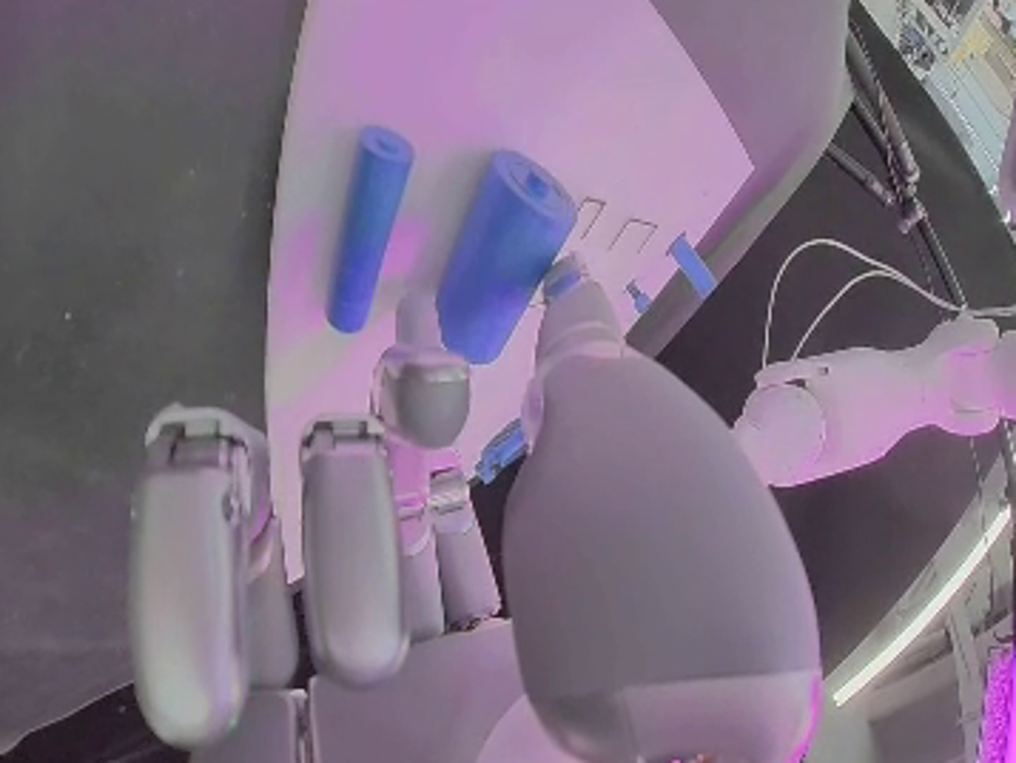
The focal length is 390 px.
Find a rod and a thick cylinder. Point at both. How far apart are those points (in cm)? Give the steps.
Rod: at (371, 226), depth ≈ 9.0 cm
Thick cylinder: at (505, 251), depth ≈ 11.9 cm
Gap across the image ≈ 3.4 cm
Depth gap = 11.9 - 9.0 = 2.9 cm
Straight-line distance = sqrt(gap across the image^2 + depth gap^2) = sqrt(3.4^2 + 2.9^2) = 4.5 cm
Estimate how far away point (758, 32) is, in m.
0.154
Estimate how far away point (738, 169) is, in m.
0.275
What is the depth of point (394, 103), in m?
0.085
